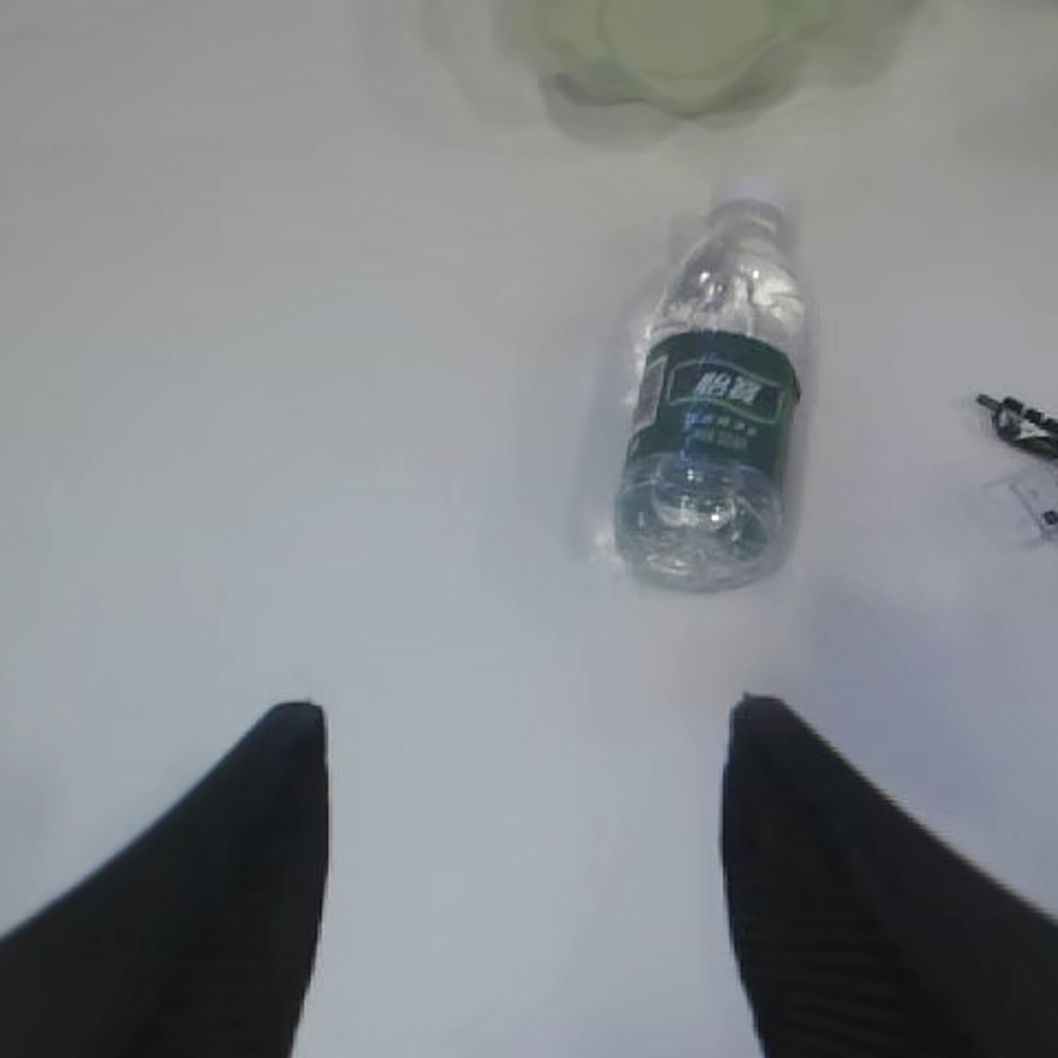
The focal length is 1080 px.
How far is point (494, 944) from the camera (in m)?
0.38
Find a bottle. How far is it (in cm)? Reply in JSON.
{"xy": [702, 512], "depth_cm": 38.2}
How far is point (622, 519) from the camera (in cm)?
39.9
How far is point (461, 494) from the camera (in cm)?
45.6
